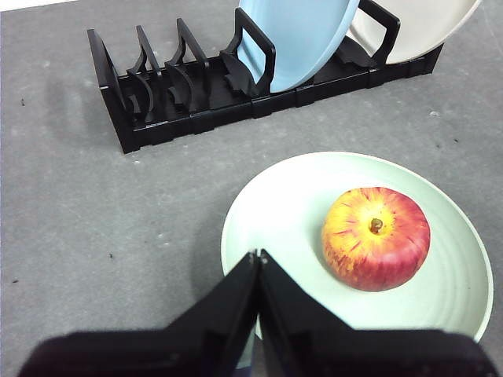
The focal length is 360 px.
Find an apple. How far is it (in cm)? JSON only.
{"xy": [376, 237], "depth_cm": 24.5}
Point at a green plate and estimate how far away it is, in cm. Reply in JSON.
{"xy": [274, 211], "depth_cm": 31.5}
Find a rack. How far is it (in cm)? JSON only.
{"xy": [197, 110], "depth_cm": 38.6}
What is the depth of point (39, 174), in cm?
35.1
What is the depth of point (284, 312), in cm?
8.5
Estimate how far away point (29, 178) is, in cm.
34.8
